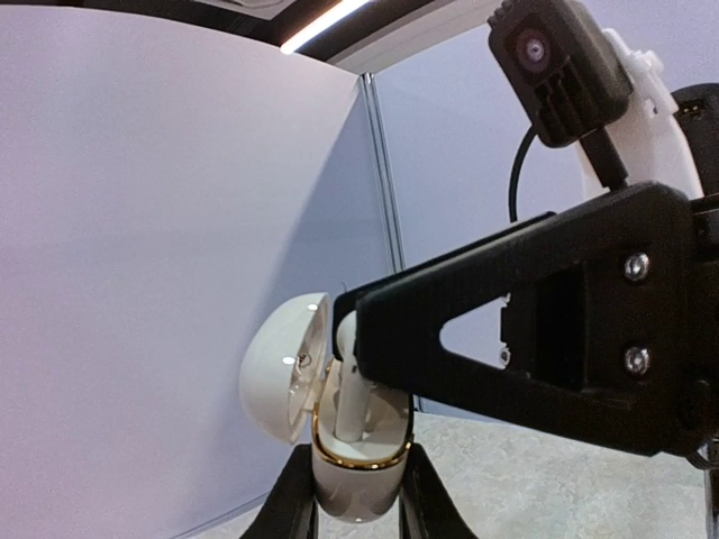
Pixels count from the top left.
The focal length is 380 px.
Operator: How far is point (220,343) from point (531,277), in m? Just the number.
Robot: 0.644
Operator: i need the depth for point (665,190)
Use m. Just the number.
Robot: 0.064
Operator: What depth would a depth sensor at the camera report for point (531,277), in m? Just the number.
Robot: 0.067
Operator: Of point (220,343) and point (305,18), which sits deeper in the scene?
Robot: point (305,18)
